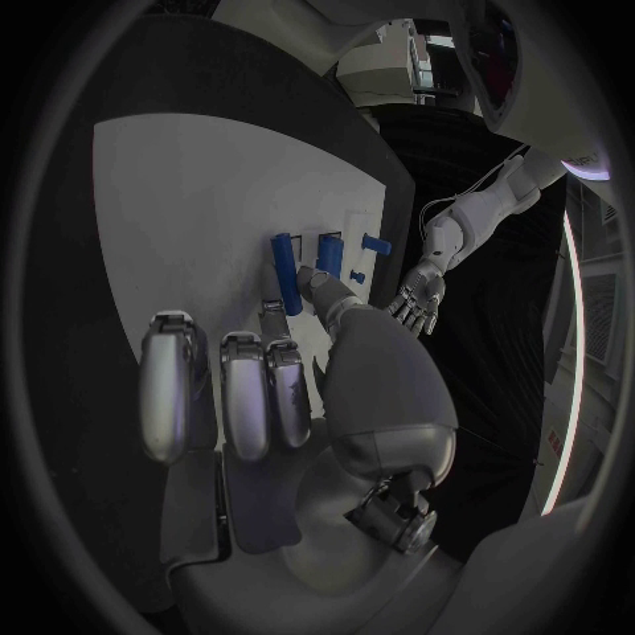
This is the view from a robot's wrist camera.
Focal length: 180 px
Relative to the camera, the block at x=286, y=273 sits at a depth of 5.1 in.
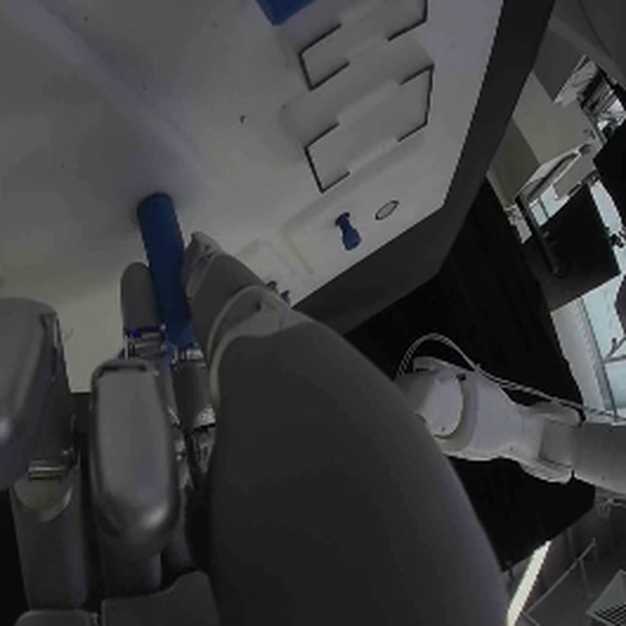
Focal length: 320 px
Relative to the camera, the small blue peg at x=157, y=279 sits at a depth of 4.3 in.
